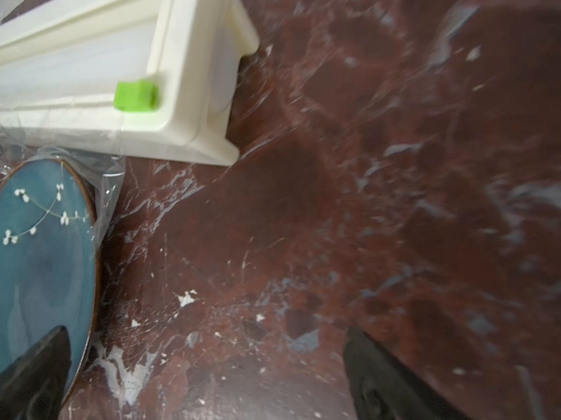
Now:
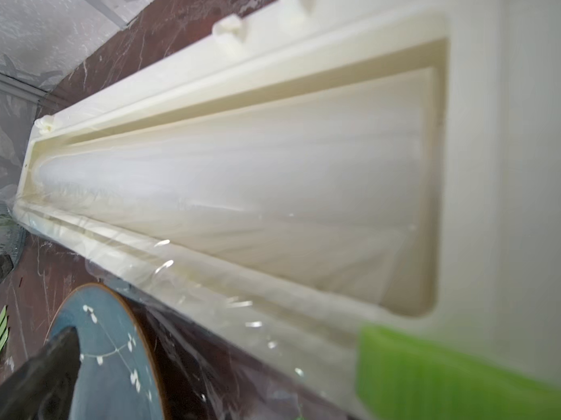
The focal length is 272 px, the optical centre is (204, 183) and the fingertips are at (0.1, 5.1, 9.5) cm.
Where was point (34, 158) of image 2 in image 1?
out of view
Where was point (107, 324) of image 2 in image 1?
[38, 195]
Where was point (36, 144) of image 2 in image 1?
out of view
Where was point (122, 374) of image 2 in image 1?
[53, 224]
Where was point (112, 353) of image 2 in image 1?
[43, 217]
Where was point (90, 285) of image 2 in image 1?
[22, 166]
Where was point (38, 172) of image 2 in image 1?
out of view
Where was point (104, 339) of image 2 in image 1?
[35, 210]
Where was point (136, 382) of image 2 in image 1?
[65, 220]
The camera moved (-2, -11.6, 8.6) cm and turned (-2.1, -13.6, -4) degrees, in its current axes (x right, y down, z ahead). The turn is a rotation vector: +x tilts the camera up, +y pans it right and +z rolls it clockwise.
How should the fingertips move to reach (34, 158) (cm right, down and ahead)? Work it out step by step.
In image 1: out of view, so can't triangulate
Depth by eye ≈ 27.2 cm
Right of the camera = (x - centre x) * depth / focal length = (34 - 204) * 27.2 / 272 = -17.0 cm
Down from the camera = (y - centre y) * depth / focal length = (158 - 183) * 27.2 / 272 = -2.5 cm
From the fingertips = (right, down, depth) - fingertips = (-17.0, -2.5, 27.2) - (0.1, 5.1, 9.5) = (-17.1, -7.6, 17.7) cm
Would the fingertips close on that exact spot? no
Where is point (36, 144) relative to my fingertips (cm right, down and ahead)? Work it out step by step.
In image 1: out of view, so can't triangulate
Depth by eye ≈ 26.6 cm
Right of the camera ≈ -16.4 cm
Down from the camera ≈ -3.6 cm
From the fingertips = (right, down, depth) - fingertips = (-16.4, -3.6, 26.6) - (0.1, 5.1, 9.5) = (-16.5, -8.7, 17.1) cm
Would the fingertips close on that exact spot? no
